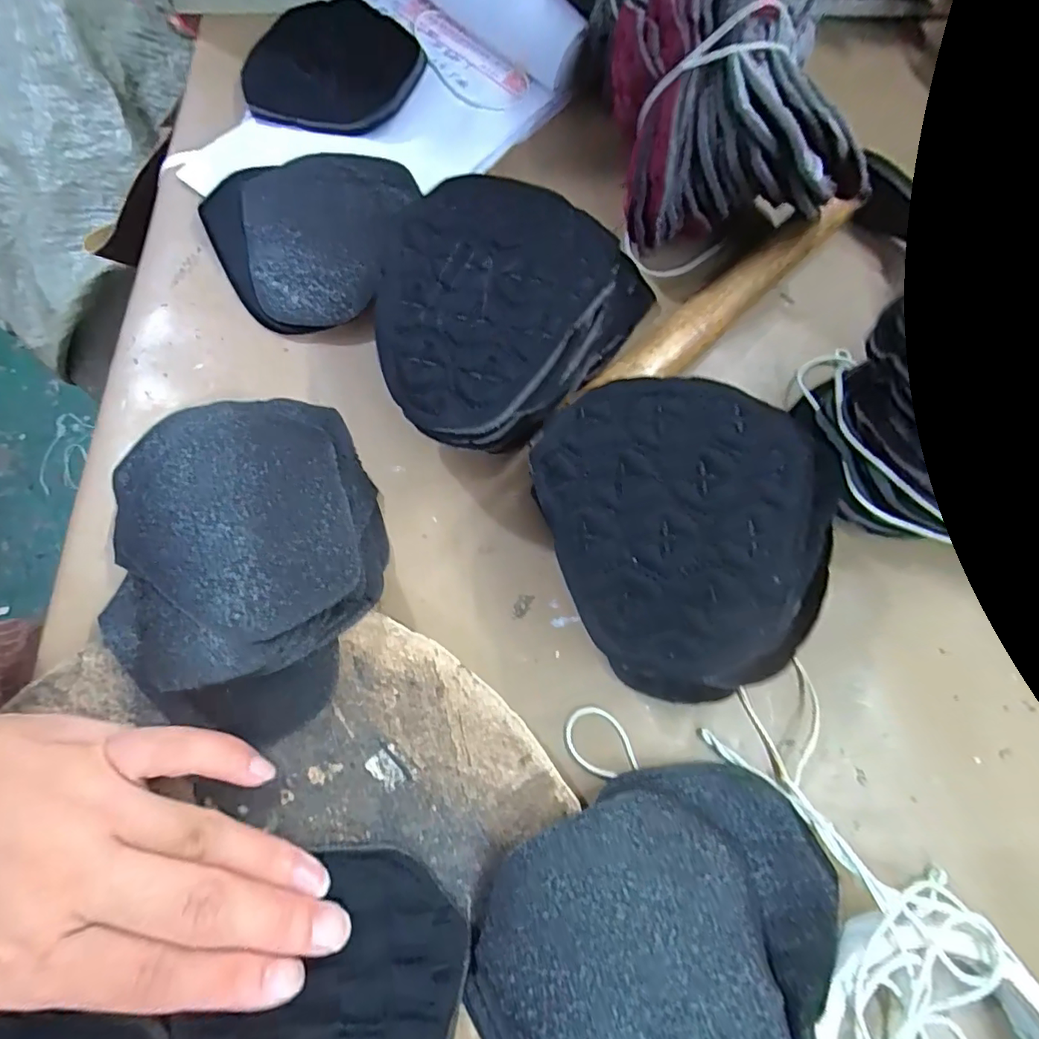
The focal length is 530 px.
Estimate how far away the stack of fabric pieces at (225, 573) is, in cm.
22.2
